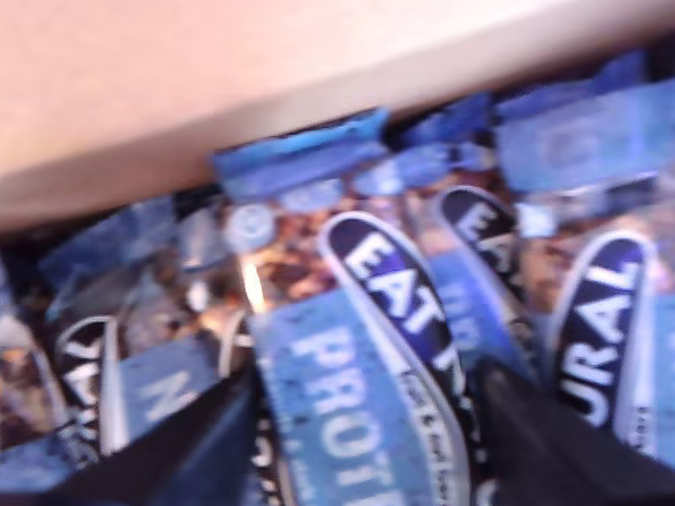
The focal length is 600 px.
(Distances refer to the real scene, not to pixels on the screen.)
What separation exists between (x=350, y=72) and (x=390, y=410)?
0.07m

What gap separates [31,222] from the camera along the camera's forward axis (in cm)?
12.5

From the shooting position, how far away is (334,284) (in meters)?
0.12

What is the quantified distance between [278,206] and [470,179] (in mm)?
46

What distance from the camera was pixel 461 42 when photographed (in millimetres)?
87

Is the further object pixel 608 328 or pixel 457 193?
pixel 457 193

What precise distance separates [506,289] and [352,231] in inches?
1.58

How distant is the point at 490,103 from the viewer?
13.3 centimetres

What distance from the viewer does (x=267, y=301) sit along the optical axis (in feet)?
0.38

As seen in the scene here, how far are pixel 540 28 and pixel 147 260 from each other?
94 millimetres

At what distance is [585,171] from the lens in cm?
11.8

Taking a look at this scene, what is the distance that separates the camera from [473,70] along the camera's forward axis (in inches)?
4.21

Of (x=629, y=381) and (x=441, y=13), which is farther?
(x=629, y=381)

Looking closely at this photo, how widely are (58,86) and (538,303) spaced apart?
91mm

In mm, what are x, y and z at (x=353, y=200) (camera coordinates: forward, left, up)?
(116, -3, 10)

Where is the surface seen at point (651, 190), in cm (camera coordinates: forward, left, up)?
(11.5, -6.1, 1.2)

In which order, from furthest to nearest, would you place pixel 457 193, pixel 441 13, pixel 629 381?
pixel 457 193
pixel 629 381
pixel 441 13

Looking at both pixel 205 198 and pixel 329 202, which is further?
pixel 205 198

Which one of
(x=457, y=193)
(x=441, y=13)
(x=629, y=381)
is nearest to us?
(x=441, y=13)

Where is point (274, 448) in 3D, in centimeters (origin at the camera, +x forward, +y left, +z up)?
(12.2, 1.3, -3.9)

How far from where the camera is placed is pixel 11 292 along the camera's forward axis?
0.421ft

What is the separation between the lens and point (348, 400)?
116 millimetres

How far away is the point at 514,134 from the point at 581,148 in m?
0.01
